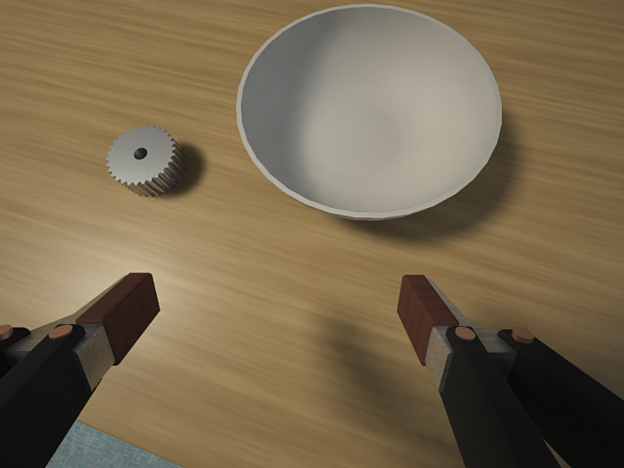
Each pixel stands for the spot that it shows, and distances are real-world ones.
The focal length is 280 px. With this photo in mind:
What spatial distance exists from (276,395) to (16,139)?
0.29m

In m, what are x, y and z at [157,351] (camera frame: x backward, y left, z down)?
(-0.178, 0.098, 0.075)

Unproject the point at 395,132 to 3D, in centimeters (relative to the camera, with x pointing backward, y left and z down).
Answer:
(-21.5, -6.4, -7.8)

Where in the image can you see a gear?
(152, 168)

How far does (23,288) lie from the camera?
0.19m

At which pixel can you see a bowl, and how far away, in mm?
(368, 111), 222 mm

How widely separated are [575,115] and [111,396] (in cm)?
38.2

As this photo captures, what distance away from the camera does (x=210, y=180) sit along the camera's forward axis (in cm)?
21.4

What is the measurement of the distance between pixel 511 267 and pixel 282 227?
0.15 metres

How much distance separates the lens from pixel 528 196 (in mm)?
199

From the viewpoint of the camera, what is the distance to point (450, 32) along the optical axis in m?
0.19

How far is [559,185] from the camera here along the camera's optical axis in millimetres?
201

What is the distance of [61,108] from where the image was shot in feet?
0.79

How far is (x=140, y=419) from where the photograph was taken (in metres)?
0.17

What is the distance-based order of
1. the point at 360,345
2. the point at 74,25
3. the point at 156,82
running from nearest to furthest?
the point at 360,345 < the point at 156,82 < the point at 74,25

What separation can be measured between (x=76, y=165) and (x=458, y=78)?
29.5cm

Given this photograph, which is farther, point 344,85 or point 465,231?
point 344,85

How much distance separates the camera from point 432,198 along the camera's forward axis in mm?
165

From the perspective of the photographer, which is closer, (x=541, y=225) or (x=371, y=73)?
(x=541, y=225)
